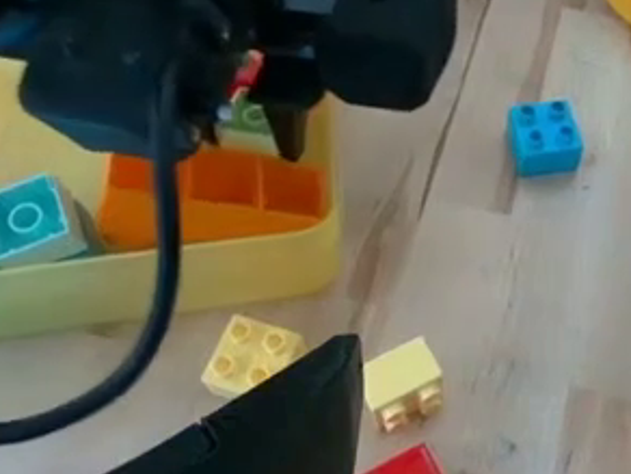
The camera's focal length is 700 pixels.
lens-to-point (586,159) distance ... 13.9 in
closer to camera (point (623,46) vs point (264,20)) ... point (264,20)
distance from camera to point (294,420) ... 3.0 in
